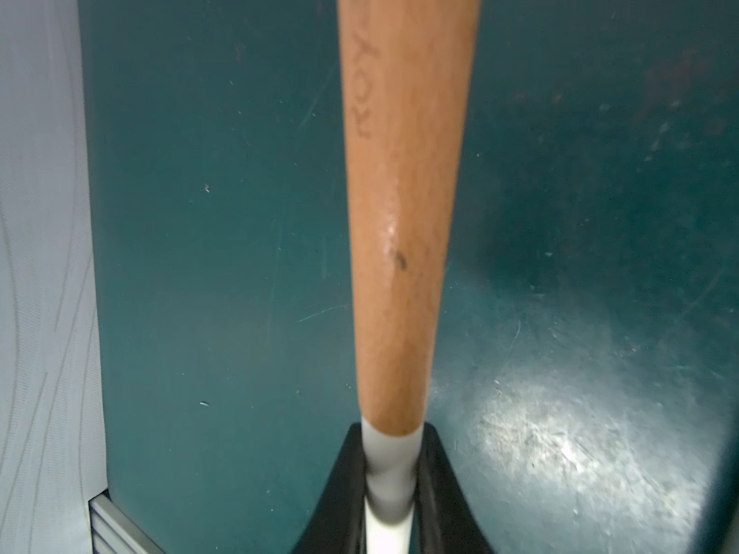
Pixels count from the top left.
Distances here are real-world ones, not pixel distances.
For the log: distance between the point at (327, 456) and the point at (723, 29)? 26 cm.
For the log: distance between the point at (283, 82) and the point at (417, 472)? 19 cm.
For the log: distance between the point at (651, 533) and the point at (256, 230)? 24 cm.
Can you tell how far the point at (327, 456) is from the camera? 20 cm.
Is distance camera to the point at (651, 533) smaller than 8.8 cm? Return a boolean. False
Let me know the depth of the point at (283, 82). 18 cm.
